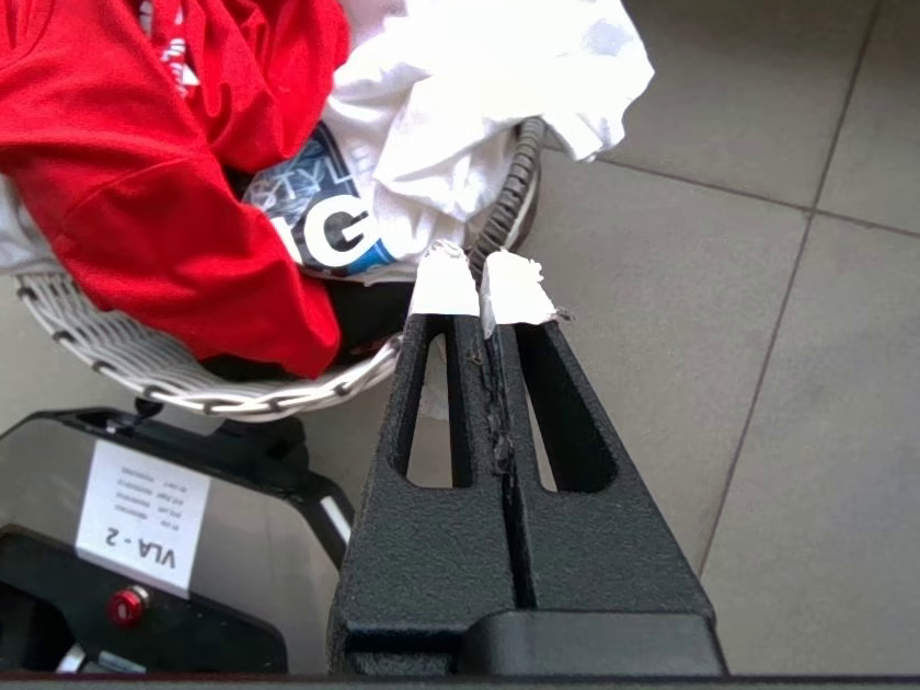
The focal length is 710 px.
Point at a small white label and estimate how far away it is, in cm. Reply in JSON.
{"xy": [147, 496], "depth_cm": 52.8}
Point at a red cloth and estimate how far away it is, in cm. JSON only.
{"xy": [41, 85], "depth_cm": 38.3}
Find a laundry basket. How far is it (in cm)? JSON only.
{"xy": [123, 348], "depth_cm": 47.1}
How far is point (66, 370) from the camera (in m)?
0.85
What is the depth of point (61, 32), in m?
0.39
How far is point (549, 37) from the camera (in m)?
0.35
